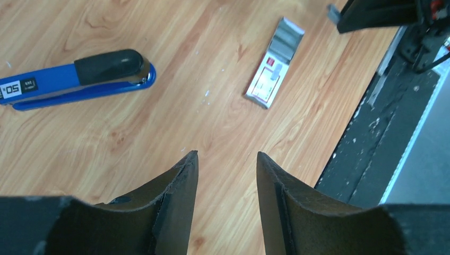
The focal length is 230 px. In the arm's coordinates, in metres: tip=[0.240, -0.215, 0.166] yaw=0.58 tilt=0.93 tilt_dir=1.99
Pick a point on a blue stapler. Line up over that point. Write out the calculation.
Blue stapler: at (113, 73)
Spot straight below the gripper: (201, 145)
Offset right in the picture ~ -0.094 m
Offset up in the picture ~ 0.072 m
Picture right, in the arm's axes = (cos(yaw), sin(yaw)) = (cos(0.58), sin(0.58)) = (0.836, 0.548)
Picture up, in the arm's axes = (-sin(yaw), cos(yaw)) = (-0.548, 0.836)
Move = offset right * picture right + offset up * picture up = -0.094 * (0.836, 0.548) + 0.072 * (-0.548, 0.836) = (-0.118, 0.009) m
New position = tip + move = (0.240, -0.215) + (-0.118, 0.009) = (0.122, -0.206) m
Length of the move = sqrt((-0.118)**2 + 0.009**2) = 0.118 m
Already lined up (within 0.02 m)? 0.118 >= 0.02, so no
